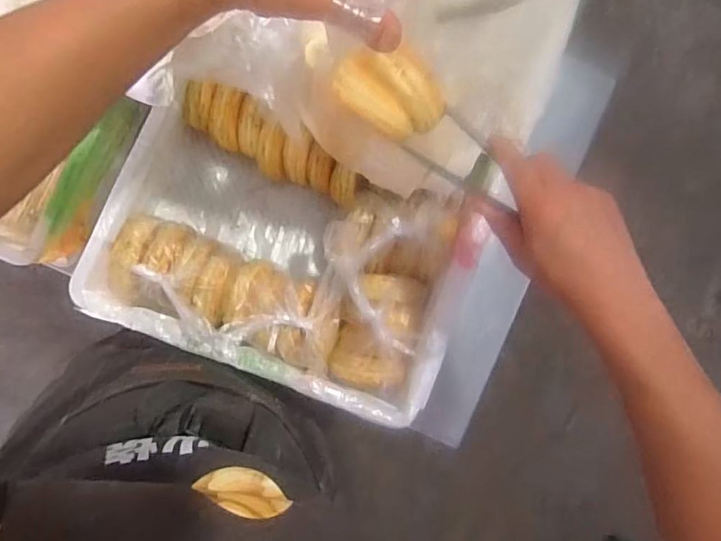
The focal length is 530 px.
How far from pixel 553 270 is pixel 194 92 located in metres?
0.460

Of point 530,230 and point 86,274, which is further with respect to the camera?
point 86,274

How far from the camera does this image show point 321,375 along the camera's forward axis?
2.162ft

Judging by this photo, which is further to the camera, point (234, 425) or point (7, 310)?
point (7, 310)

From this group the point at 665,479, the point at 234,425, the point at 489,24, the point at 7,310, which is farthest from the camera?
the point at 7,310

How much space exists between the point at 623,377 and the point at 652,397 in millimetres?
23

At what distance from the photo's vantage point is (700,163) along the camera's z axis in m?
1.798

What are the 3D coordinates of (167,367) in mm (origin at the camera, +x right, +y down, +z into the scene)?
(-200, 100, 555)

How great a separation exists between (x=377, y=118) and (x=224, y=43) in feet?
0.719

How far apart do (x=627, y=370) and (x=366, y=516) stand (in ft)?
4.419

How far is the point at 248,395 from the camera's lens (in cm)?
53.8

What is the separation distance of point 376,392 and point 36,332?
4.320 feet

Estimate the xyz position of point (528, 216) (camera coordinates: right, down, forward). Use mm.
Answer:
(134, -43, 425)

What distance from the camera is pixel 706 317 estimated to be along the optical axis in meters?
1.834

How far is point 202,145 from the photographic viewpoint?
0.718 m

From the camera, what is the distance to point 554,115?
0.823 m

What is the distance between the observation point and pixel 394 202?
66.0 centimetres

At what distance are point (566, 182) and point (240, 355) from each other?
38.3 centimetres

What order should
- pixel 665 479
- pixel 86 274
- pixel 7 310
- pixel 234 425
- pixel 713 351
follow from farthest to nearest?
pixel 713 351 → pixel 7 310 → pixel 86 274 → pixel 234 425 → pixel 665 479

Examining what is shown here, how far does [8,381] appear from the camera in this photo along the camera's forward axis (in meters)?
1.526

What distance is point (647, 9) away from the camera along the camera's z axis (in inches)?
69.12

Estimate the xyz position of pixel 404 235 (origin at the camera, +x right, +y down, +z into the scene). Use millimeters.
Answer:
(51, -42, 630)

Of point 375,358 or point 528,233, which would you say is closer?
point 528,233
